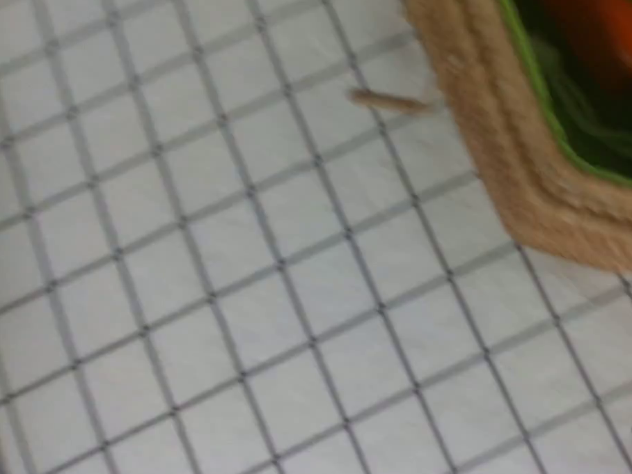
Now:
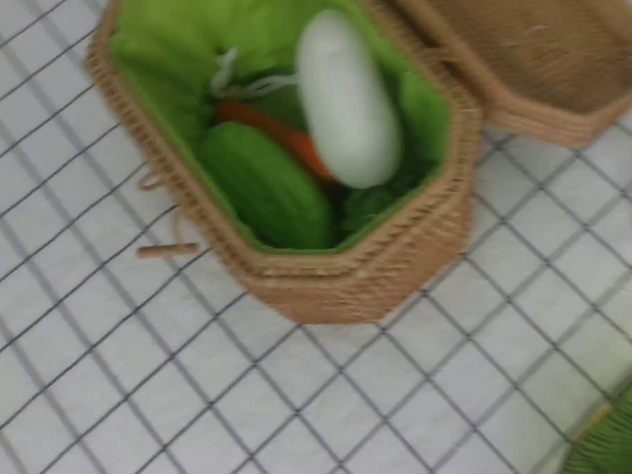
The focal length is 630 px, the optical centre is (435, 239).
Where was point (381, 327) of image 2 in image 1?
[624, 281]
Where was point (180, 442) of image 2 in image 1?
[334, 342]
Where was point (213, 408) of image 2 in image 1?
[383, 313]
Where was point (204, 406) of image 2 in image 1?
[374, 308]
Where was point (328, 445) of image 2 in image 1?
[516, 408]
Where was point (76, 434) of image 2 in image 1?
[210, 290]
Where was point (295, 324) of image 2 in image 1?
[511, 241]
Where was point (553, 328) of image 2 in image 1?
out of view
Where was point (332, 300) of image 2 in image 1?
[625, 252]
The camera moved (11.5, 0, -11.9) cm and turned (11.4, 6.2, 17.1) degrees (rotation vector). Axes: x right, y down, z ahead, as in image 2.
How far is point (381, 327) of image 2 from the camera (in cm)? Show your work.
In image 1: (624, 281)
Lens distortion: small
With the camera's turn undone = (624, 281) rotated by (-11.4, -6.2, -17.1) degrees = (579, 357)
Shift in x = 579 - 381 = 198 px
Pixels from centre = 579 - 435 = 144 px
Depth = (focal length * move right - pixels from centre * move ahead) / shift = (630 * 11.5 - 144 * (-11.9)) / 198 = (7245 - (-1713.6)) / 198 = 8958.6 / 198 = 45.2 cm
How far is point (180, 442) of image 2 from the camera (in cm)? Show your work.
In image 1: (334, 342)
Lens distortion: small
With the camera's turn undone = (334, 342) rotated by (-11.4, -6.2, -17.1) degrees = (313, 518)
Shift in x = 313 - 180 = 133 px
Pixels from centre = 313 - 435 = -122 px
Depth = (focal length * move right - pixels from centre * move ahead) / shift = (630 * 11.5 - (-122) * (-11.9)) / 133 = (7245 - 1451.8) / 133 = 5793.2 / 133 = 43.6 cm
